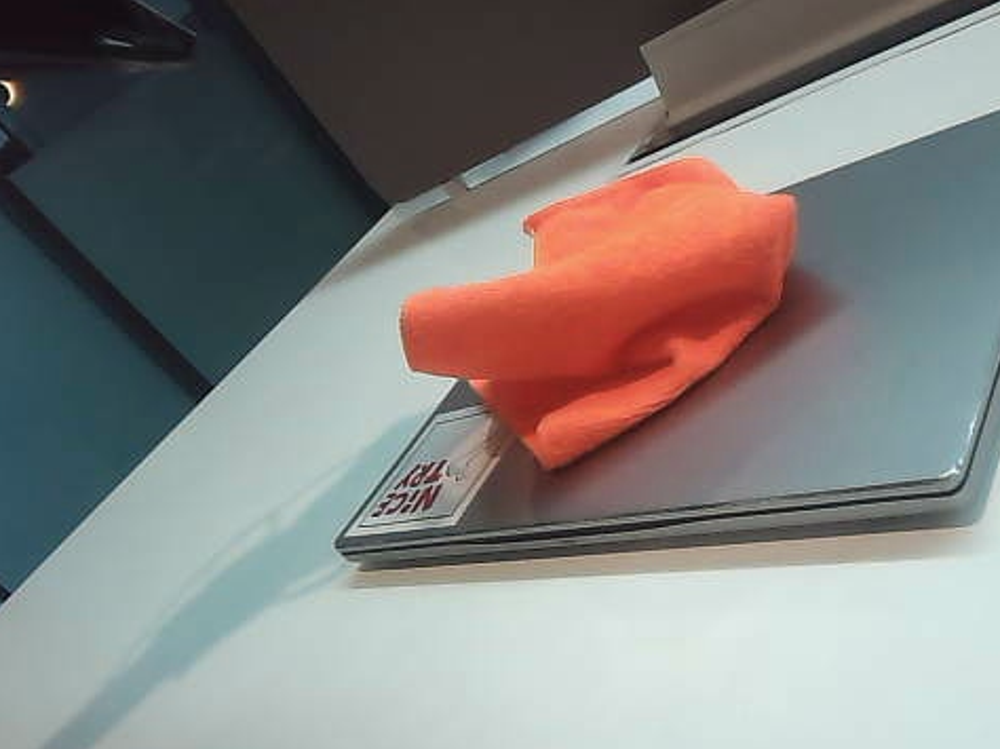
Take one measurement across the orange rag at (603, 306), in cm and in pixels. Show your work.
True size: about 15.1 cm
Edges: (478, 392), (770, 194)
Size in pixels = sqrt((770 - 478)^2 + (392 - 194)^2) = 353 px
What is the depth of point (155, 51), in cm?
34.8
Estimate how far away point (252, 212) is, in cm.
289.9
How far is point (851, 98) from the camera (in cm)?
58.7
